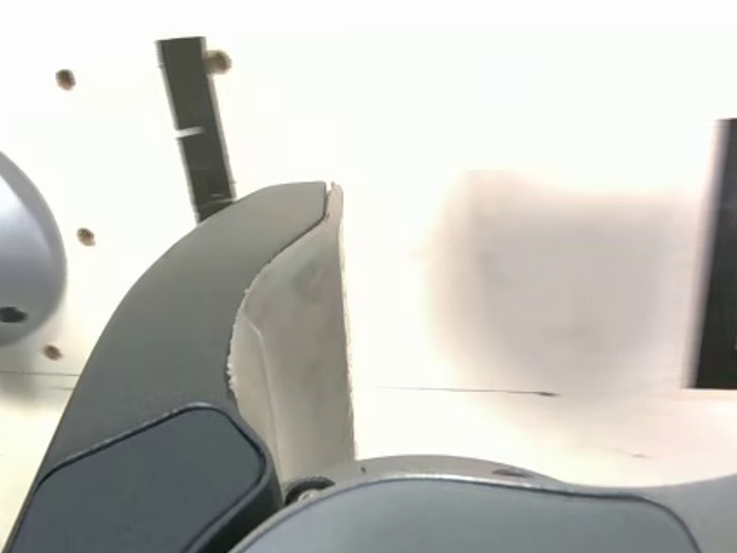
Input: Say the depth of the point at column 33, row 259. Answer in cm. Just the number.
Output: 28.1
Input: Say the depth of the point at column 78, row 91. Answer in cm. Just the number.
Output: 25.4
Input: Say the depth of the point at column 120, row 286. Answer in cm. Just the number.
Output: 29.4
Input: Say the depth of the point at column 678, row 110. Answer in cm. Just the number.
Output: 22.4
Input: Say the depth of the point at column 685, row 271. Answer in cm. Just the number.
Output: 24.9
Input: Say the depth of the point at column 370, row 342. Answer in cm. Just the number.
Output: 28.6
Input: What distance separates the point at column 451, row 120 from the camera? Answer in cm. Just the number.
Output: 23.7
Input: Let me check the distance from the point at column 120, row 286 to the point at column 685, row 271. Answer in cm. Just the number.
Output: 22.9
